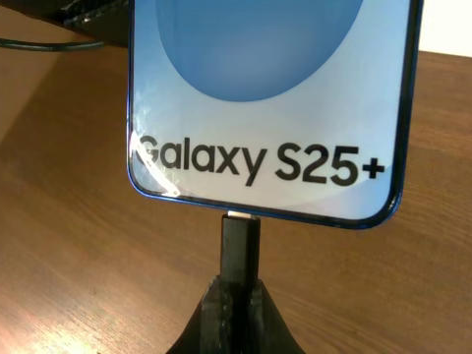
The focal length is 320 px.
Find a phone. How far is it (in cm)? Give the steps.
Pixel: (270, 89)
Edge pixels: (128, 110), (410, 114)
Apparent size = sqrt((410 - 128)^2 + (114 - 110)^2) = 282 px
True size ≈ 6.7 cm
Depth = focal length * true size / apparent size = 320 * 6.7 / 282 = 7.6 cm
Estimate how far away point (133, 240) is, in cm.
48.7
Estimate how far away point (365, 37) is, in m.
0.06
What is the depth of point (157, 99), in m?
0.08
